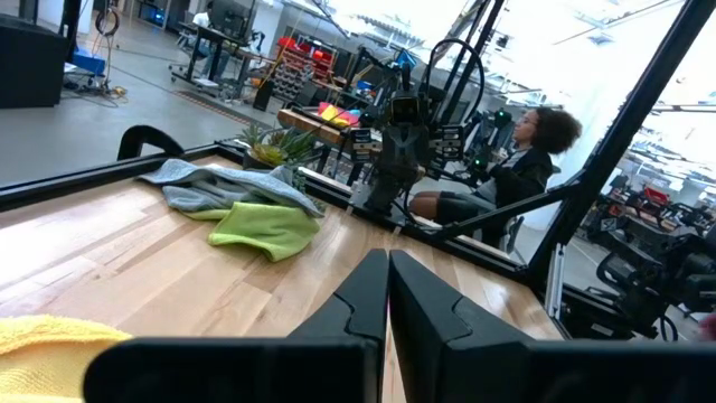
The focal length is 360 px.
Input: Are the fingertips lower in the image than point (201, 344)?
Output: no
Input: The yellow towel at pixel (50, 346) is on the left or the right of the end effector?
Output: left
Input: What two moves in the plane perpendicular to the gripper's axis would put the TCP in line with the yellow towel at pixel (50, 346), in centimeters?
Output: left 20.5cm; down 10.6cm
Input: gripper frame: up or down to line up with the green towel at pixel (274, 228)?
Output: down
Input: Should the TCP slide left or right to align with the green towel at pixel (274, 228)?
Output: left
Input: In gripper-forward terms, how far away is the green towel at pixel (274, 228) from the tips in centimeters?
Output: approximately 36.8cm
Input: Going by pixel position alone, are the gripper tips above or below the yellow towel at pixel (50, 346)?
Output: above
